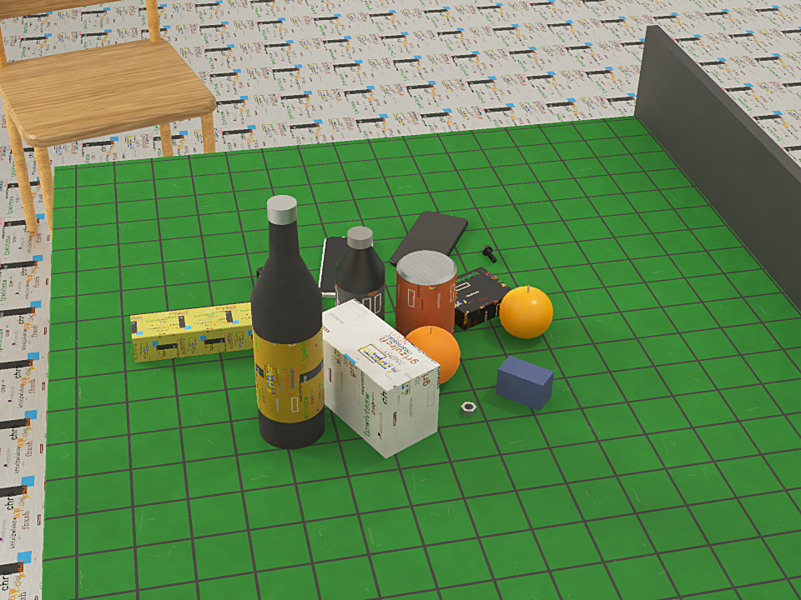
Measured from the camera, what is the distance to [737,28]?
4.30m

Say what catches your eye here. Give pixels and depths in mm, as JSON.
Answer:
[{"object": "block", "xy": [524, 382], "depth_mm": 1395}, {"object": "bottle", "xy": [288, 337], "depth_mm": 1252}]

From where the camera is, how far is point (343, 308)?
1397 mm

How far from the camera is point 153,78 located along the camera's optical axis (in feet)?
9.23

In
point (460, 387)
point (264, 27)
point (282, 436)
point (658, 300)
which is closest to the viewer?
point (282, 436)

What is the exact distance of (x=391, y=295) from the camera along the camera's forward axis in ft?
5.22

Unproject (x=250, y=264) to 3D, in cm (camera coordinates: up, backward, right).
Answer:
(4.9, -164.6, -20.7)

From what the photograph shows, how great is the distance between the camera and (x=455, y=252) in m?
1.68

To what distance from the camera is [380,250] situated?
1681 millimetres

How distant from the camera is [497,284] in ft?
5.15

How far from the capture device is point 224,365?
1465mm

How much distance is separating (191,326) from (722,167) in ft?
2.67

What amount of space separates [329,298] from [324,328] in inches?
8.72

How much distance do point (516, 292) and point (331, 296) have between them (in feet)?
0.82

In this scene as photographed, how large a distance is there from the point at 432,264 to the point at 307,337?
252 millimetres

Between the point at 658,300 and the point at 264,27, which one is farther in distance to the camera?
the point at 264,27

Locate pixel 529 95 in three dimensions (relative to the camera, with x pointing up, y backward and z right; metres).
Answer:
(0.657, -3.823, 0.413)

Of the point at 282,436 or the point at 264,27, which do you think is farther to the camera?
the point at 264,27
